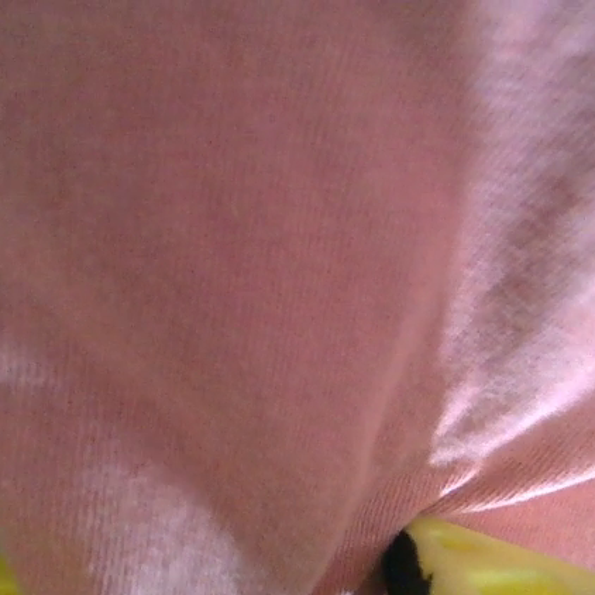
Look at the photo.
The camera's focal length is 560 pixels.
the dusty red cloth t-shirt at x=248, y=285 L-R distance from jaws - Left: 0.001m.
